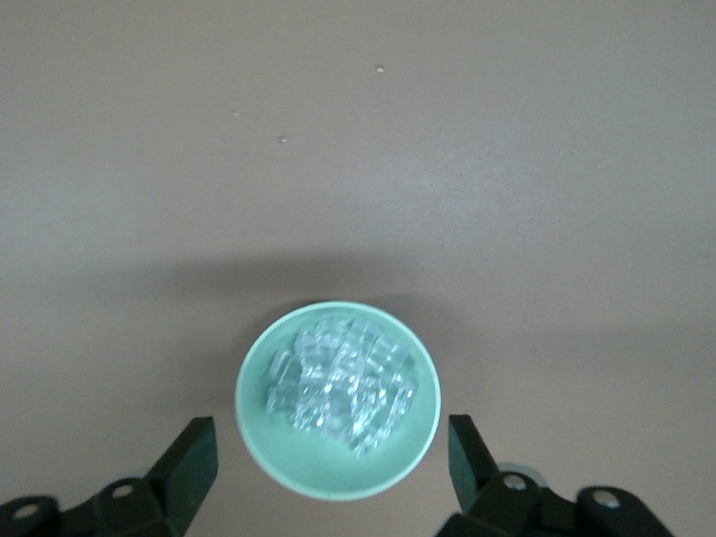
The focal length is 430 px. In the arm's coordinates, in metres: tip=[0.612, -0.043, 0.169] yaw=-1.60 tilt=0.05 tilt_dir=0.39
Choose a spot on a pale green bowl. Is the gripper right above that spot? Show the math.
Pale green bowl: pixel (337, 399)
Going straight down, the gripper lands at: (347, 340)
Offset right in the image ≈ -0.009 m
Offset up in the image ≈ -0.045 m
Image right, in the arm's axes = (cos(yaw), sin(yaw)) = (cos(-1.60), sin(-1.60)) = (-0.029, -1.000)
Image up, in the arm's axes = (-sin(yaw), cos(yaw)) = (1.000, -0.029)
Move = offset right × image right + offset up × image up = -0.009 × (-0.029, -1.000) + (-0.045) × (1.000, -0.029) = (-0.045, 0.010) m
New position = tip + move = (0.612, -0.043) + (-0.045, 0.010) = (0.567, -0.033) m
Distance to move = √((-0.045)² + 0.010²) = 0.046 m
Lined up (within 0.02 m)? 0.046 ≥ 0.02, so no
